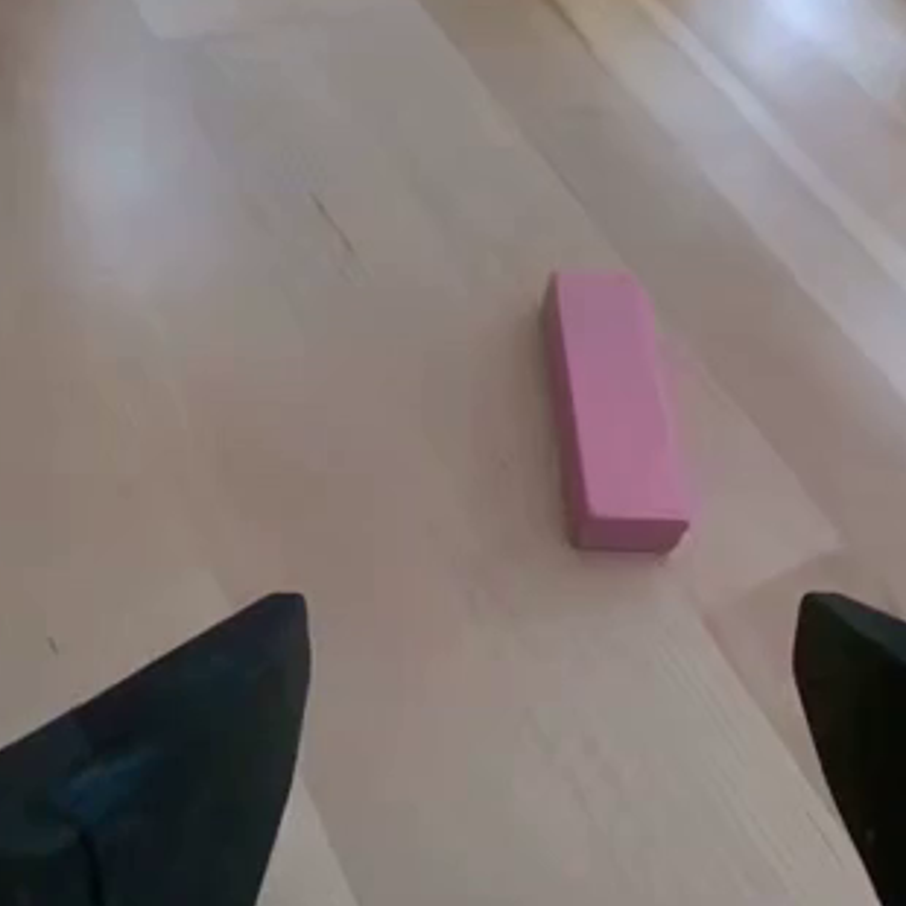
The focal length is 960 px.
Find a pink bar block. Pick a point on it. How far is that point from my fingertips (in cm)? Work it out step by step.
Where the fingertips would meet: pixel (563, 649), depth ≈ 10.9 cm
Pink bar block: pixel (615, 413), depth ≈ 22.3 cm
Ahead = object depth - fingertip depth = 22.3 - 10.9 = 11.4 cm
Right of the fingertips ≈ 2.3 cm
Down from the fingertips ≈ -3.6 cm
Distance = sqrt(ahead^2 + right^2 + down^2) = sqrt(11.4^2 + 2.3^2 + (-3.6)^2) = 12.2 cm
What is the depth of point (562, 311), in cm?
23.9
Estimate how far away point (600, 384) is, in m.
0.228
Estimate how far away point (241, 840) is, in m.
0.084
